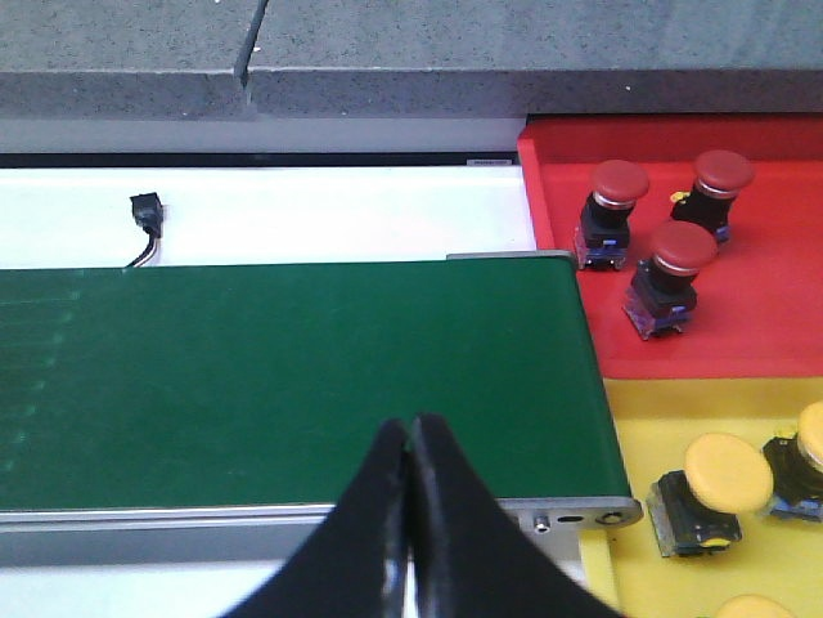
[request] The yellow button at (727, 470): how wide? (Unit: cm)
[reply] 4
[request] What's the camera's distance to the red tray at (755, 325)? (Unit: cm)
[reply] 43
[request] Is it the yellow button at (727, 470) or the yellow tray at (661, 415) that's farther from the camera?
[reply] yellow tray
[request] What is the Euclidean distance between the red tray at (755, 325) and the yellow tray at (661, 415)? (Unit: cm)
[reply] 11
